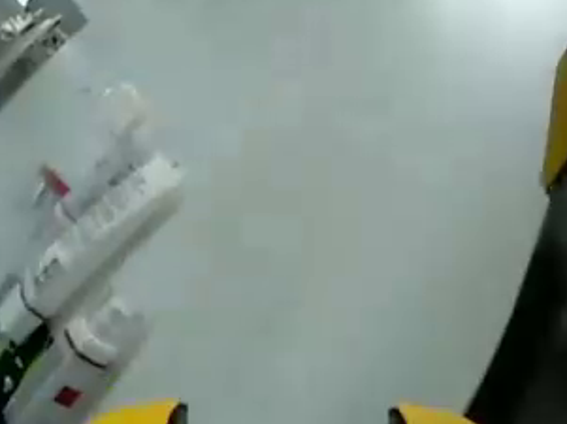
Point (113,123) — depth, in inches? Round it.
14 in.

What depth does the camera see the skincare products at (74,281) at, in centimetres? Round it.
25 cm.

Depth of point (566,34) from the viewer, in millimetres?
232 mm.

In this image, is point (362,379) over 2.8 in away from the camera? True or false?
True.

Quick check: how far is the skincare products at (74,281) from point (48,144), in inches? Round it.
13 in.

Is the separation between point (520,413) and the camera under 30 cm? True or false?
True.

